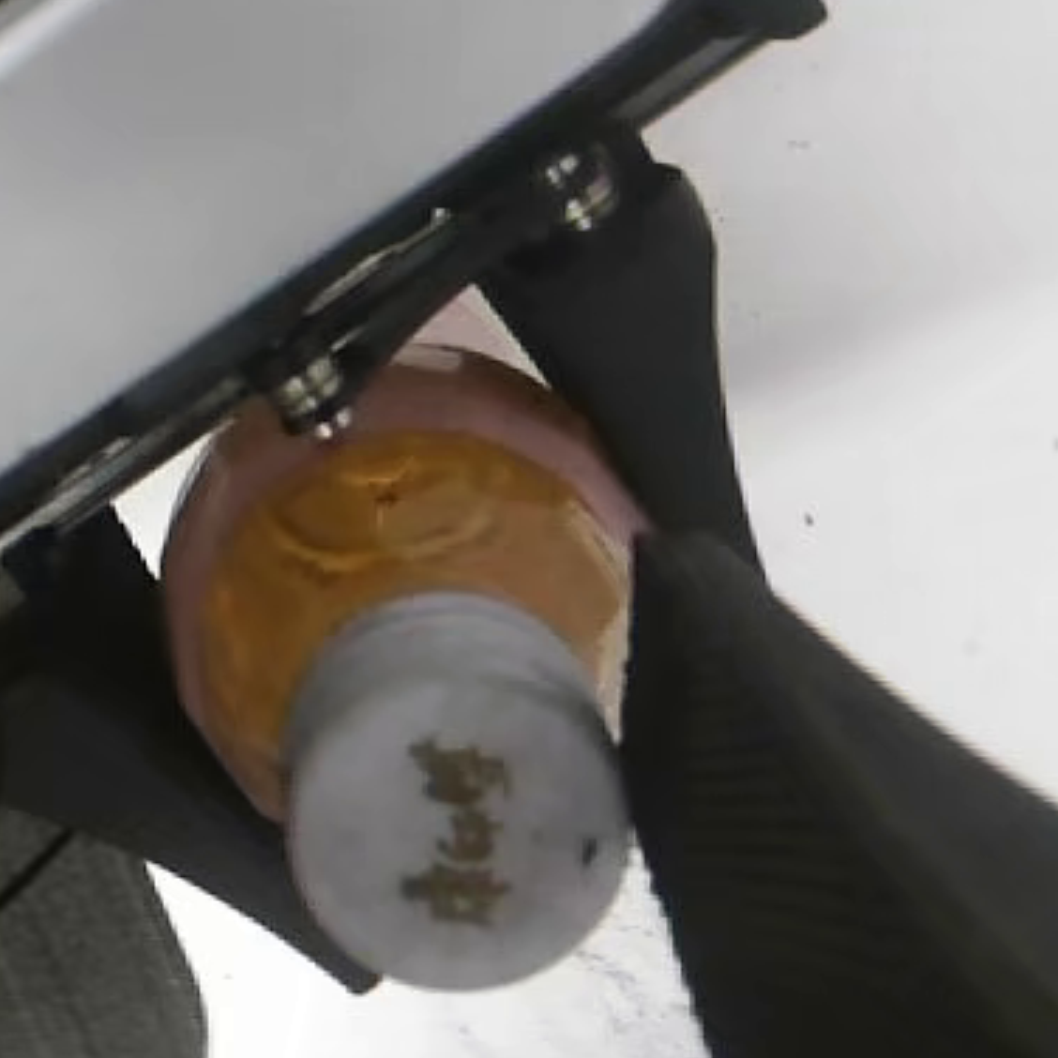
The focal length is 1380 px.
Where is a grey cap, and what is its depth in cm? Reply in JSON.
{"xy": [457, 820], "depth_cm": 11.4}
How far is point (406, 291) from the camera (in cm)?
15.3
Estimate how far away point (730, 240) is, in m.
0.322
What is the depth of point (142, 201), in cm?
7.8
